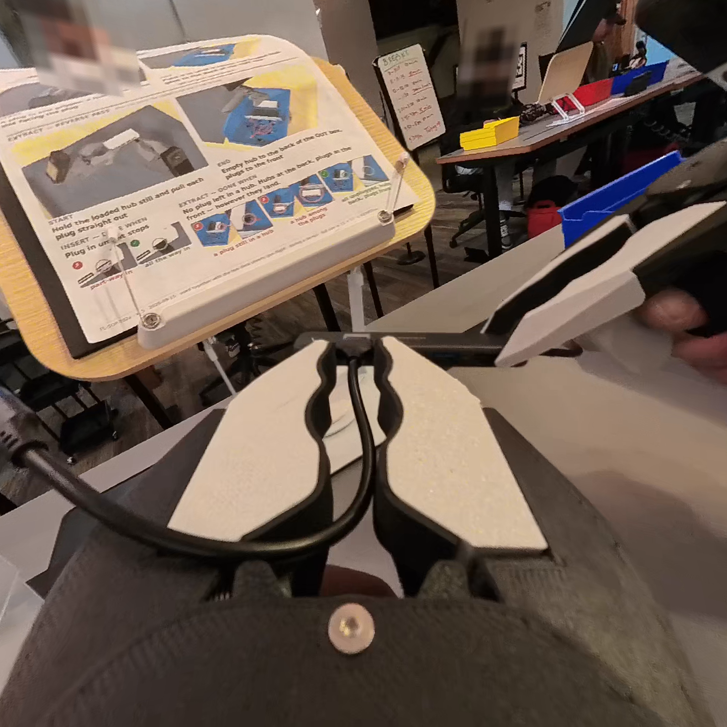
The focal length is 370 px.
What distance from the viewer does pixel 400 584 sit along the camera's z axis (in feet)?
0.759

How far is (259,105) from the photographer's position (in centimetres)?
33.4

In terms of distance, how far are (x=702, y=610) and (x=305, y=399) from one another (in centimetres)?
23.3

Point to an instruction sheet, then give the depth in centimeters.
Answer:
(200, 172), 30.2 centimeters

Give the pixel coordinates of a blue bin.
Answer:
(603,205)

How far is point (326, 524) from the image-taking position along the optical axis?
7.7cm

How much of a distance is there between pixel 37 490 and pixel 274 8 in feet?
15.017

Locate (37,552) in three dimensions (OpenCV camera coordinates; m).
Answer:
(-0.319, 0.185, 0.345)

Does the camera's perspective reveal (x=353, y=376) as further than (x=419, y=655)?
Yes

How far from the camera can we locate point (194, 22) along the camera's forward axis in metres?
3.405

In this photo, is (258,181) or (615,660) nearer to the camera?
(615,660)

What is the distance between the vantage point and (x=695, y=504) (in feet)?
0.741

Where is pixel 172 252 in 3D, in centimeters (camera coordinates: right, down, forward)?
(-14.4, -8.3, 27.4)

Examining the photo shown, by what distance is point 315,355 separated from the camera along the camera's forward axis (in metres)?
0.114

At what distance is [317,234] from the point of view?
296 mm

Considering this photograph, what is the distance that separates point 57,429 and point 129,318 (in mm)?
2872

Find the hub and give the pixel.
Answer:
(428, 343)

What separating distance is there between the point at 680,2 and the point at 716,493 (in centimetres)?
25.1

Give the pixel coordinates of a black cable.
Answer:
(361,433)

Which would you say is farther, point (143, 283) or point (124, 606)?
point (143, 283)

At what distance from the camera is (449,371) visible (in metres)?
0.404
